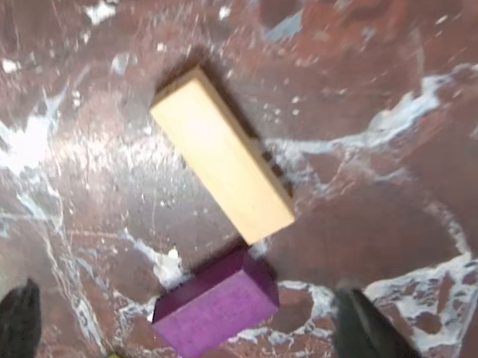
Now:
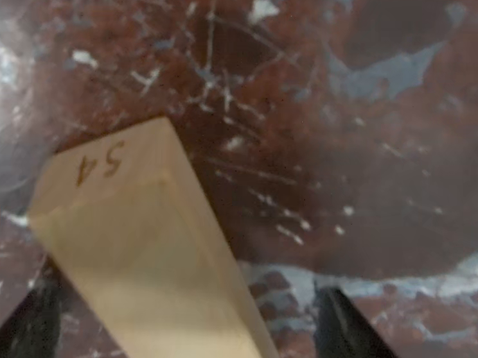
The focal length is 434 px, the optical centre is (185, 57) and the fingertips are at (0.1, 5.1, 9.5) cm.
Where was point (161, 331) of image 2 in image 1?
[214, 163]
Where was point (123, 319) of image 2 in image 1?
[194, 159]
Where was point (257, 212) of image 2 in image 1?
[251, 108]
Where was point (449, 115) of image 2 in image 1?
[321, 40]
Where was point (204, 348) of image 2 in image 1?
[238, 175]
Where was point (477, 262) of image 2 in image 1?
[379, 120]
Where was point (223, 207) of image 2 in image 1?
[235, 107]
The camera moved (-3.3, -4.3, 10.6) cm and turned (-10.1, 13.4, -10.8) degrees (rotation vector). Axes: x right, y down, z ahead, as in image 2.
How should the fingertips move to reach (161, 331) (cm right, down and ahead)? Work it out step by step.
Match in image 1: (214, 163)
Lens distortion: small
With the camera's turn undone = (214, 163) rotated by (10.1, -13.4, 10.8) degrees = (100, 80)
Disparity in y = 80 − 331 = -251 px
Pixels from centre = 80 − 57 = 23 px
Depth = (focal length × move down − pixels from centre × move ahead) ÷ disparity = (434 × (-4.3) − 23 × 10.6) ÷ (-251) = (-1866.2 − 243.8) ÷ (-251) = -2110 ÷ (-251) = 8.4 cm
Right of the camera ≈ -0.5 cm
Down from the camera ≈ 5.0 cm
From the fingertips = (right, down, depth) − fingertips = (-0.5, 5.0, 8.4) − (0.1, 5.1, 9.5) = (-0.6, -0.1, -1.1) cm
Is that point where the fingertips would close? yes
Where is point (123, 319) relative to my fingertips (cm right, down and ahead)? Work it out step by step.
Match in image 1: (194, 159)
Lens distortion: small
With the camera's turn undone = (194, 159) rotated by (10.1, -13.4, 10.8) degrees = (80, 73)
Disparity in y = 73 − 319 = -246 px
Pixels from centre = 73 − 57 = 16 px
Depth = (focal length × move down − pixels from centre × move ahead) ÷ disparity = (434 × (-4.3) − 16 × 10.6) ÷ (-246) = (-1866.2 − 169.6) ÷ (-246) = -2035.8 ÷ (-246) = 8.3 cm
Right of the camera ≈ -1.2 cm
Down from the camera ≈ 4.7 cm
From the fingertips = (right, down, depth) − fingertips = (-1.2, 4.7, 8.3) − (0.1, 5.1, 9.5) = (-1.3, -0.4, -1.2) cm
Is that point where the fingertips would close? yes
